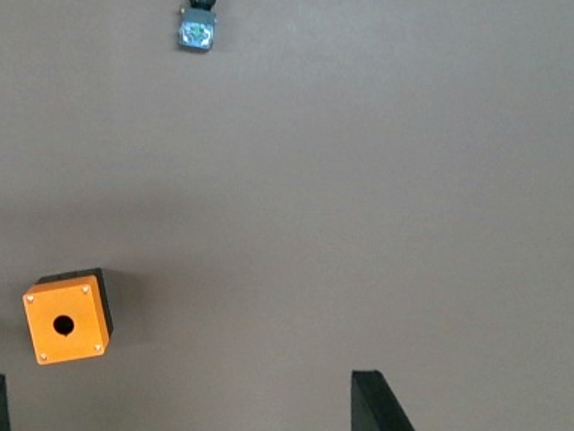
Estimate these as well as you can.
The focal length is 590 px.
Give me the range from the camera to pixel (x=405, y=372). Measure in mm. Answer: The distance from the camera to pixel (x=405, y=372) is 718 millimeters.
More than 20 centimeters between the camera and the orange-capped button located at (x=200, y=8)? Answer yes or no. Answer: Yes.
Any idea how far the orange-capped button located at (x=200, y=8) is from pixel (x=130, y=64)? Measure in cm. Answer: The distance separating the orange-capped button located at (x=200, y=8) and pixel (x=130, y=64) is roughly 9.7 centimeters.
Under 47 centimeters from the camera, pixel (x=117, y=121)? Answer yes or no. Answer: No.
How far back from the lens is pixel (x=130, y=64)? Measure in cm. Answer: In camera coordinates, pixel (x=130, y=64) has a depth of 60.7 centimeters.
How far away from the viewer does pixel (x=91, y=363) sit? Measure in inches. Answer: Looking through the camera, pixel (x=91, y=363) is about 26.3 inches away.
